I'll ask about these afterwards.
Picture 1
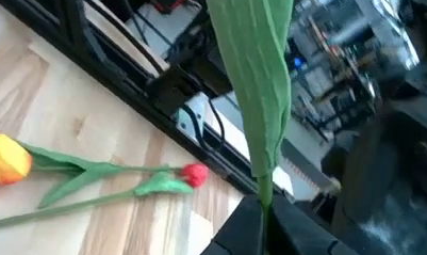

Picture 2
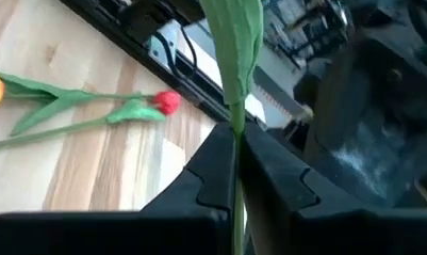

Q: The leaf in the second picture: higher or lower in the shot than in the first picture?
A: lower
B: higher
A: B
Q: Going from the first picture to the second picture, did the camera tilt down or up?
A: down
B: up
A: A
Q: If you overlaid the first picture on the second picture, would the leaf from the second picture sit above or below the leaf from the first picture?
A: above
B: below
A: A
